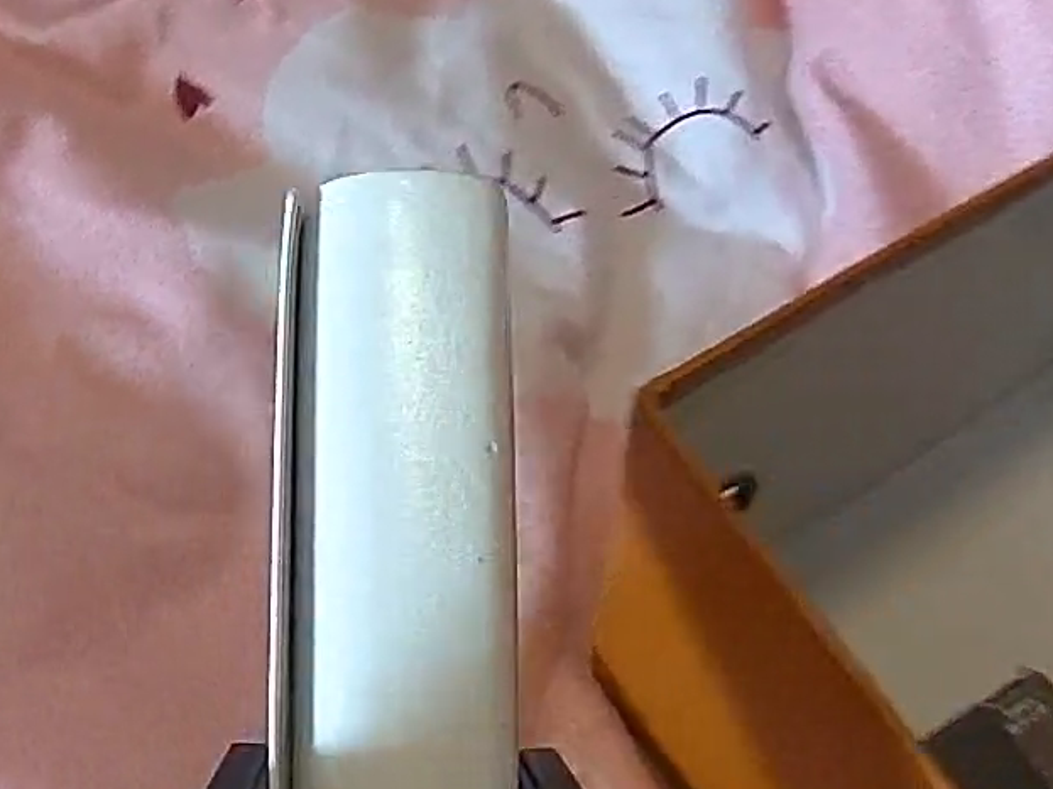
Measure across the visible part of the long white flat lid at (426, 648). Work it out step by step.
Actual span: about 2.7 cm
Endpoints: (269, 647), (516, 649)
Apparent span = sqrt((516 - 269)^2 + (649 - 647)^2) = 247 px
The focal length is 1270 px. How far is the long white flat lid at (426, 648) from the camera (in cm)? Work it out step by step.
Depth = focal length * actual span / apparent span = 1270 * 2.7 / 247 = 13.9 cm
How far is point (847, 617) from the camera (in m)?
0.315
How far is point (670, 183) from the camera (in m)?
0.394
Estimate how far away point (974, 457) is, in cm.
33.9
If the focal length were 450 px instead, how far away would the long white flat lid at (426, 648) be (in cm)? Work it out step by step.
Depth = focal length * actual span / apparent span = 450 * 2.7 / 247 = 4.9 cm
